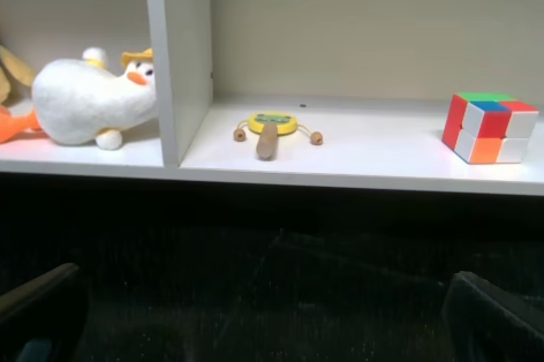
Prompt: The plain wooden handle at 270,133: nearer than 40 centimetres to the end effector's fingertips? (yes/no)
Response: yes

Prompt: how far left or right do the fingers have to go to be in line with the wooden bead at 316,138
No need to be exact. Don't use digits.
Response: right by four centimetres

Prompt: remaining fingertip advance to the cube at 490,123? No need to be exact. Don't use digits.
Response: twenty-two centimetres

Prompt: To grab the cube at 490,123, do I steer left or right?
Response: right

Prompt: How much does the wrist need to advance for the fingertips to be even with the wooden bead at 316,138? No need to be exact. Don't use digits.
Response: twenty-five centimetres

